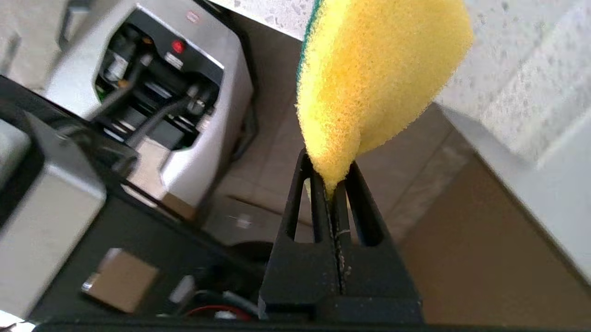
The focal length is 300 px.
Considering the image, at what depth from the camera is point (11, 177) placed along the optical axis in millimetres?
250

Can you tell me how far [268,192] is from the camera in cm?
113.6

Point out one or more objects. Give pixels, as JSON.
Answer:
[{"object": "yellow sponge", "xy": [369, 74]}]

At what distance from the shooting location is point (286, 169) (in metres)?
1.102
